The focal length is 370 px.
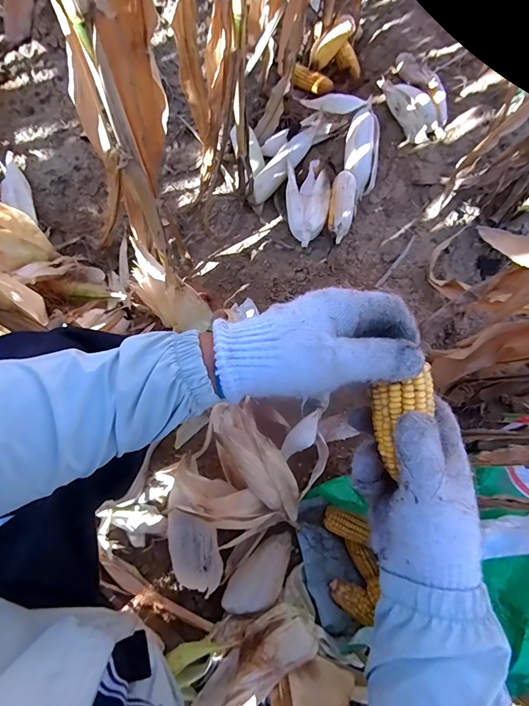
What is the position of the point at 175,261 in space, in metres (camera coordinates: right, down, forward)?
(-0.179, -0.184, 0.754)

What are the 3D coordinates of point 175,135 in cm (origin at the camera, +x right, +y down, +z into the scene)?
(-22.1, -53.7, 92.6)

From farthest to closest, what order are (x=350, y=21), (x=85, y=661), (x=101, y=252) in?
(x=350, y=21)
(x=101, y=252)
(x=85, y=661)

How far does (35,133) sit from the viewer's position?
2.961ft

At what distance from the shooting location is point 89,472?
0.261 m

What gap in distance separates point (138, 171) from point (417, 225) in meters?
0.683

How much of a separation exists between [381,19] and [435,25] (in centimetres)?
17.4

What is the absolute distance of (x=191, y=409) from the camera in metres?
0.263

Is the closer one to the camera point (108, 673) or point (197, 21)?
point (108, 673)

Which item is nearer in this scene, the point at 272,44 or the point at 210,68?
the point at 210,68

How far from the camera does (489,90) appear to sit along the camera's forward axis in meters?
1.092

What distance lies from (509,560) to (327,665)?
0.309m

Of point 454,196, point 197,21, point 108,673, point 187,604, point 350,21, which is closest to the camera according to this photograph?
point 108,673

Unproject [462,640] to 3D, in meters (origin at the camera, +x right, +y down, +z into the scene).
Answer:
(0.120, 0.175, 0.228)

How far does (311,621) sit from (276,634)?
6.4cm

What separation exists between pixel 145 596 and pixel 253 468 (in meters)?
0.280

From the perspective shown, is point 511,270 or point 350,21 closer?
point 511,270

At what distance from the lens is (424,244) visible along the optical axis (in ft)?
2.934

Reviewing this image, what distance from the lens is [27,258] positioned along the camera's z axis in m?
0.717

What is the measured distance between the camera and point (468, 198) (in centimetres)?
97.9

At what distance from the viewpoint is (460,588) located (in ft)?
0.783

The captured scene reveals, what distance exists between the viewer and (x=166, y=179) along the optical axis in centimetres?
97.0

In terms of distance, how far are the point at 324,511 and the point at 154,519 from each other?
31.3 centimetres
